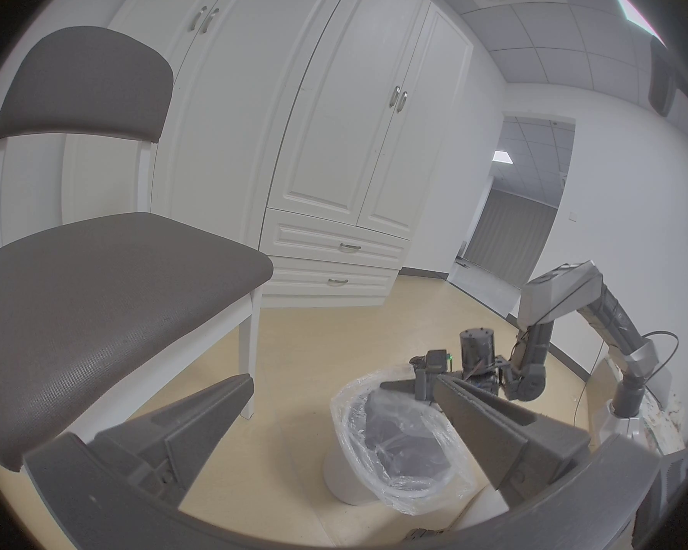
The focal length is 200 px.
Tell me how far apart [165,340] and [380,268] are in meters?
1.021

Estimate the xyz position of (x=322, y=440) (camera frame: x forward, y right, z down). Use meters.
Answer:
(0.423, -0.053, 0.429)

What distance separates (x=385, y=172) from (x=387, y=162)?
45 mm

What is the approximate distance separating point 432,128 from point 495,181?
5931 millimetres

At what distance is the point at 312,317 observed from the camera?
92.6 cm

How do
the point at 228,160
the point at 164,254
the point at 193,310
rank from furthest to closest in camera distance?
the point at 228,160
the point at 164,254
the point at 193,310

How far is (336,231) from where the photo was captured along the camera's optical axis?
2.773 feet

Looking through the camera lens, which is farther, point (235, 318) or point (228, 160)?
point (228, 160)

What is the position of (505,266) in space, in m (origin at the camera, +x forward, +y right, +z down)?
(4.551, 4.371, -0.259)

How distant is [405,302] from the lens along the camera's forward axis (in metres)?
1.412

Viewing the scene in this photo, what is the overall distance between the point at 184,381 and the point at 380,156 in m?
1.072

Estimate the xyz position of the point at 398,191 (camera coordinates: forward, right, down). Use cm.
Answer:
(90.9, 26.2, -40.4)

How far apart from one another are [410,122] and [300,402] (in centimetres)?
117.3

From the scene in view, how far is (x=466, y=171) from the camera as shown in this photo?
1.860m

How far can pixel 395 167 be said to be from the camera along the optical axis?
841 mm

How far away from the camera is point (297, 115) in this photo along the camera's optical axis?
1.852 feet

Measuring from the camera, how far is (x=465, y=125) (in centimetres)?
156.9

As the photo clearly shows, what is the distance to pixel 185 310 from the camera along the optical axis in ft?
0.441

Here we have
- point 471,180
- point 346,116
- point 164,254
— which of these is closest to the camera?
point 164,254

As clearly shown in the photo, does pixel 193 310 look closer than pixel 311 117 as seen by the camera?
Yes

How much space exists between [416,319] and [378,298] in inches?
11.38

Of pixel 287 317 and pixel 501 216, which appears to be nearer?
pixel 287 317

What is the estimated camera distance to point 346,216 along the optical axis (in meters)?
0.842
